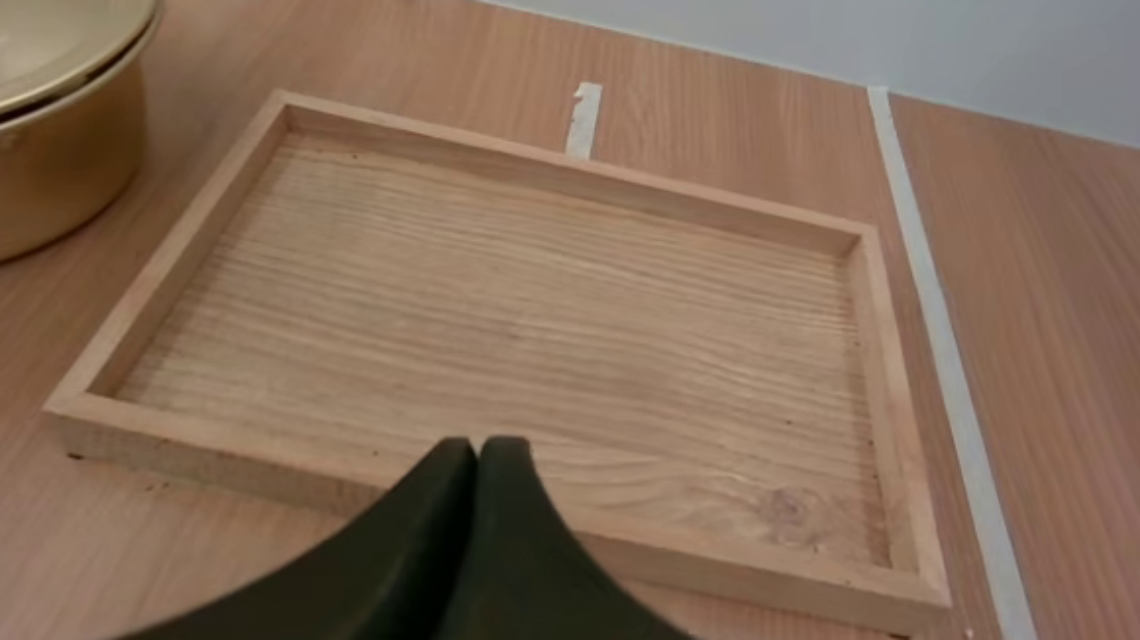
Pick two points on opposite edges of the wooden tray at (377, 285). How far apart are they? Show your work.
Physical size ~ 26.3 cm
Edge pixels: (145, 265), (917, 437)
Apparent size = sqrt((917 - 145)**2 + (437 - 265)**2) = 791 px
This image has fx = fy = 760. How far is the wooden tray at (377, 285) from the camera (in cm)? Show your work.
Depth = focal length * physical size / apparent size = 760 * 26.3 / 791 = 25.3 cm
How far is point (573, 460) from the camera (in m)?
0.24
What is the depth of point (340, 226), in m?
0.29
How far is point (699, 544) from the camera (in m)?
0.22
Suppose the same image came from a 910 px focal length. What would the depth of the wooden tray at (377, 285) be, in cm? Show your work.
Depth = focal length * physical size / apparent size = 910 * 26.3 / 791 = 30.3 cm
